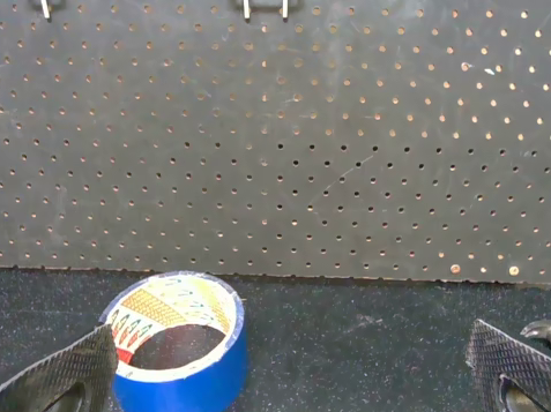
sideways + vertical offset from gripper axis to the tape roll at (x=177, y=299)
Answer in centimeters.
8.6 centimeters to the left, 11.1 centimeters down
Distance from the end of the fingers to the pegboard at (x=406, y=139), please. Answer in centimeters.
23.4 centimeters
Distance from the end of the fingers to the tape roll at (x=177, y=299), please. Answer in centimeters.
19.5 centimeters
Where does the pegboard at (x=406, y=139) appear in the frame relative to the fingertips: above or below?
above
